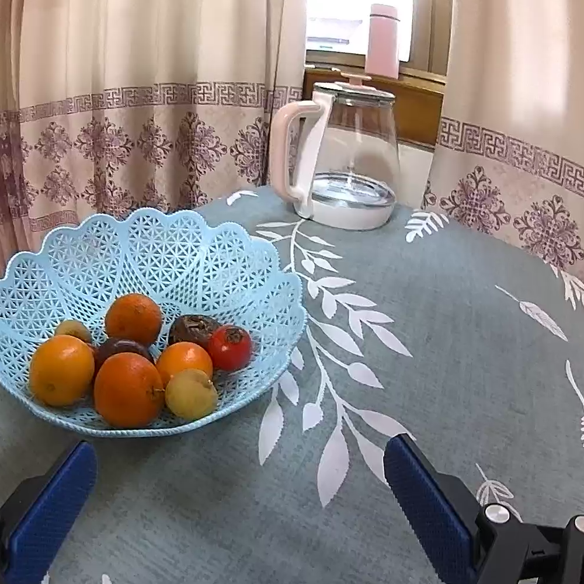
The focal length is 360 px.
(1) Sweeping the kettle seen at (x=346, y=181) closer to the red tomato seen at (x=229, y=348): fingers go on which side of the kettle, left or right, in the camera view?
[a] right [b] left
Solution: a
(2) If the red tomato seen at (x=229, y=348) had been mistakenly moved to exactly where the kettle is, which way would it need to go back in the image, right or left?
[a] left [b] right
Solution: a
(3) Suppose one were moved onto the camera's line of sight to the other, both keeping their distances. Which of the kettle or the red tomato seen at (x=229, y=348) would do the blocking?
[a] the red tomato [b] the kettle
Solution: a
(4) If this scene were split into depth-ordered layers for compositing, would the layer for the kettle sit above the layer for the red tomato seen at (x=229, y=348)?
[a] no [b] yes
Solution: a
